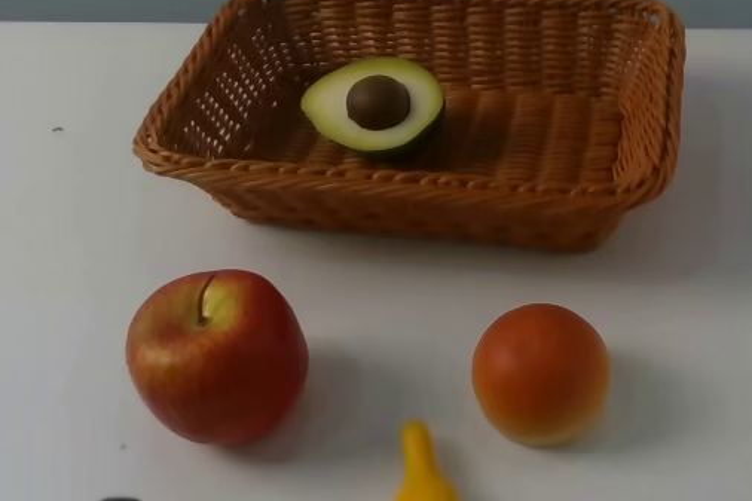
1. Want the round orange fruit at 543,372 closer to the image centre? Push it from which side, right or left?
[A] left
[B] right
B
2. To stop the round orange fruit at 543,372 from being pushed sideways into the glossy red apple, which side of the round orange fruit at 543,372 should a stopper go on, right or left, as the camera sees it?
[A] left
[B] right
A
